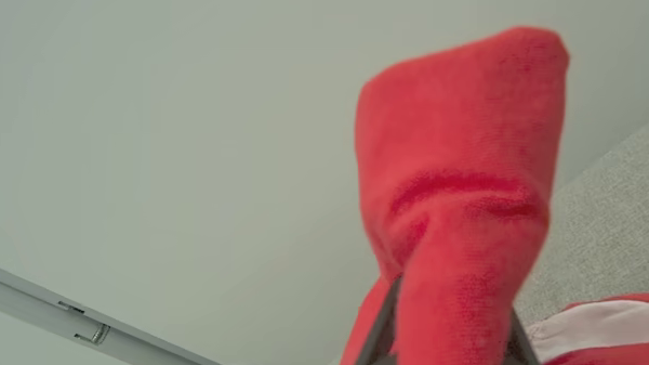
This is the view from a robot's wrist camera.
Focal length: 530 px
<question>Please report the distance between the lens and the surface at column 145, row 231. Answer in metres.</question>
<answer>0.650 m</answer>
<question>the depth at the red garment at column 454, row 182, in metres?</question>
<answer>0.089 m</answer>
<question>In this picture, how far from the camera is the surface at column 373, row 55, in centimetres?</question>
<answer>49.7 cm</answer>
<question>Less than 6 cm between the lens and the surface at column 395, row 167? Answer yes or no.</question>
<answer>no</answer>
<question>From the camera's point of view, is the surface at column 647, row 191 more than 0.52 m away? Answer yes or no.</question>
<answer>no</answer>
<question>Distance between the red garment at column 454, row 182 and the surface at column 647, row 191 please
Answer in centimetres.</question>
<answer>20.2 cm</answer>
